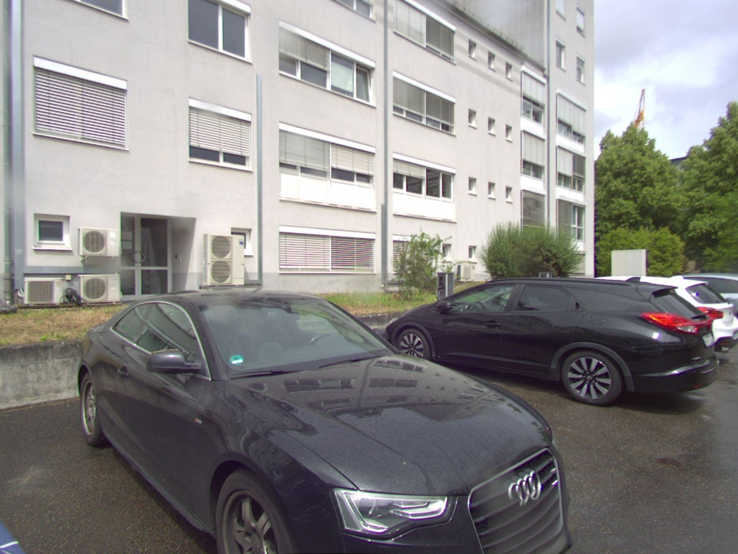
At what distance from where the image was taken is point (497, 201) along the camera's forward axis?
23.2 m

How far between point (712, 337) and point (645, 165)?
3808 cm

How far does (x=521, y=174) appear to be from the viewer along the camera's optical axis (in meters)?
25.0

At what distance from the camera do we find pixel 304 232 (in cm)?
1450

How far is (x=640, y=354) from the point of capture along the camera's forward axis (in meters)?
5.08

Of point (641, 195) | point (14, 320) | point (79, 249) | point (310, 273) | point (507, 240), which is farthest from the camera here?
point (641, 195)

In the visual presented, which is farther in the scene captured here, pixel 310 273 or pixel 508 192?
pixel 508 192

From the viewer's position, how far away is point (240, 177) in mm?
12813

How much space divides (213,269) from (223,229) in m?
1.36

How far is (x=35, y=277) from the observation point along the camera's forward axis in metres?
9.28

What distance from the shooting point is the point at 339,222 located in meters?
15.5

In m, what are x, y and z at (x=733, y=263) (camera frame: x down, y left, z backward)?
(-0.62, -17.20, -23.14)

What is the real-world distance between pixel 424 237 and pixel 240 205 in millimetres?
8534

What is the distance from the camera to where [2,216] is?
29.2 feet

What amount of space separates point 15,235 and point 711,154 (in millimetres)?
45321

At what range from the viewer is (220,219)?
40.5ft

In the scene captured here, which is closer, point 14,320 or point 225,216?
point 14,320

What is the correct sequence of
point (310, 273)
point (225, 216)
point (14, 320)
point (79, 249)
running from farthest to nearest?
point (310, 273) > point (225, 216) > point (79, 249) > point (14, 320)

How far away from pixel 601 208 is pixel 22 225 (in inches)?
1567

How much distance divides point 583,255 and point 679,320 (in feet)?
39.7

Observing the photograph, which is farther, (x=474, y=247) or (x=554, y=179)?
(x=554, y=179)

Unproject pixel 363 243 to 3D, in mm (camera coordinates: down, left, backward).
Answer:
(-1396, 285, -20193)

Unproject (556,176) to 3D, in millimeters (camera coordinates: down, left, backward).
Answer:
(-5738, -10991, -27931)
